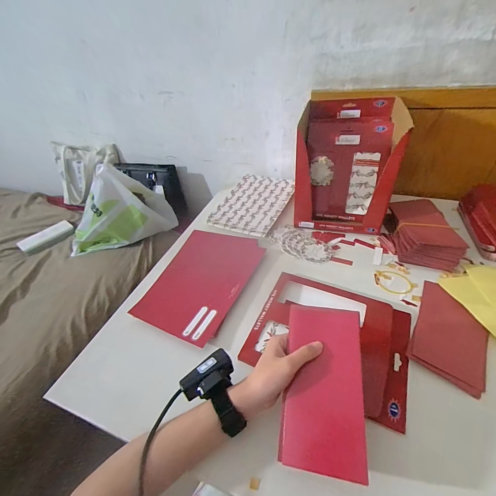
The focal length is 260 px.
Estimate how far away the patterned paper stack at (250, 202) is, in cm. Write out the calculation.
Opposite edges: (207, 223), (293, 183)
Actual size ≈ 27.7 cm
Size in the image = √((293 − 207)² + (223 − 183)²) = 95 px
Distance from the camera = focal length × actual size ÷ size in the image = 260 × 27.7 ÷ 95 = 75.8 cm
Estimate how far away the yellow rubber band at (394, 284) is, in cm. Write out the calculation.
Opposite edges: (373, 274), (415, 287)
Actual size ≈ 8.5 cm
Size in the image = √((415 − 373)² + (287 − 274)²) = 44 px
Distance from the camera = focal length × actual size ÷ size in the image = 260 × 8.5 ÷ 44 = 50.2 cm
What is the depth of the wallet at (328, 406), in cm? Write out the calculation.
Opposite edges: (336, 309), (323, 475)
Actual size ≈ 20.2 cm
Size in the image = √((336 − 323)² + (475 − 309)²) = 167 px
Distance from the camera = focal length × actual size ÷ size in the image = 260 × 20.2 ÷ 167 = 31.4 cm
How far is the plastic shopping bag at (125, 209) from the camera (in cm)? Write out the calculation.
Opposite edges: (77, 225), (178, 224)
Actual size ≈ 31.2 cm
Size in the image = √((178 − 77)² + (225 − 224)²) = 101 px
Distance from the camera = focal length × actual size ÷ size in the image = 260 × 31.2 ÷ 101 = 80.3 cm
